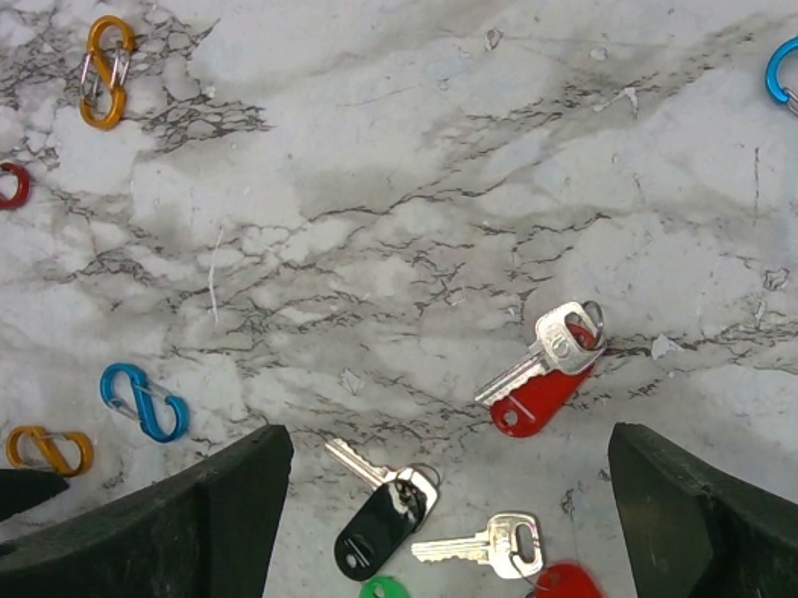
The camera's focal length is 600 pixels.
In comparison with the blue clip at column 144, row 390, is the black-tagged key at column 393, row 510 positioned left or right in the photo?
=> Right.
Is the black-tagged key too wide to go between the gripper's fingers at their full opening of 4 cm? (Y/N)
=> N.
Ignoring horizontal offset, is the black-tagged key down or up from the blue clip in the frame?
=> Down.
